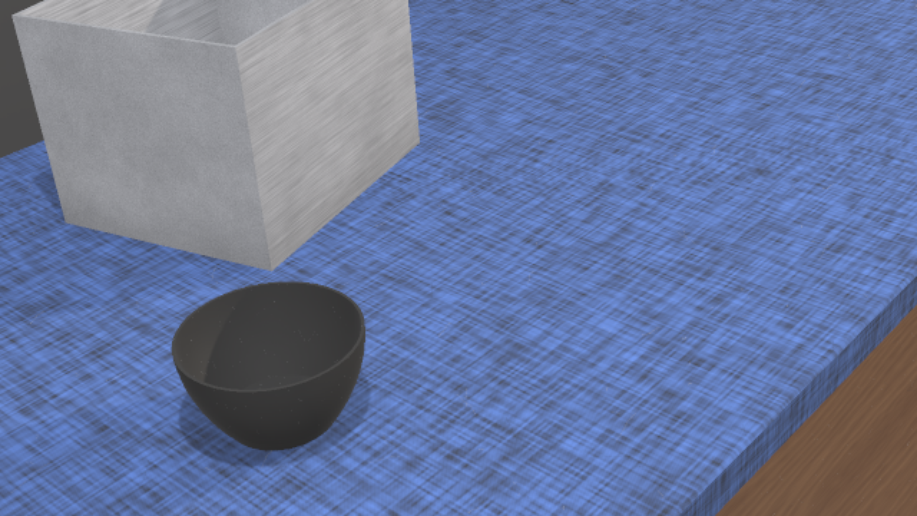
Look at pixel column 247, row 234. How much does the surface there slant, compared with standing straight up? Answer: 0°
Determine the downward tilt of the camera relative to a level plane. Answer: 31°
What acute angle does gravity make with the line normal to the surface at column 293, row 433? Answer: 63°
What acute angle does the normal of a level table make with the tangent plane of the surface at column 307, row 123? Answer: 0°
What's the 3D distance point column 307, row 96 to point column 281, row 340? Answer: 18.4 cm
